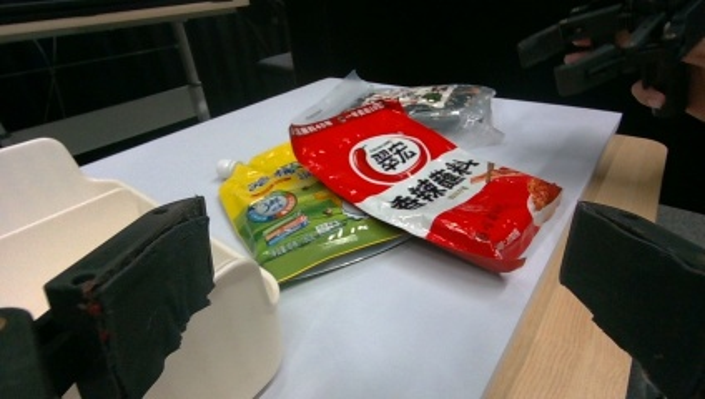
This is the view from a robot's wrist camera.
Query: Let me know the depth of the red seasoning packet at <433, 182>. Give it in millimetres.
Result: 308
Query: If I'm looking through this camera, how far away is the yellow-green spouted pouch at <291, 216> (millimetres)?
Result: 276
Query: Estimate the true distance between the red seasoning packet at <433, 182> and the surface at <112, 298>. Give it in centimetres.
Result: 27.7
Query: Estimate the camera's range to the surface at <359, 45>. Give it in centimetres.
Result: 131.7
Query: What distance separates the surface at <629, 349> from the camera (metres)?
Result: 0.073
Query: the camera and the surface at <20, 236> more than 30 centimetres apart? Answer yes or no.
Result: No
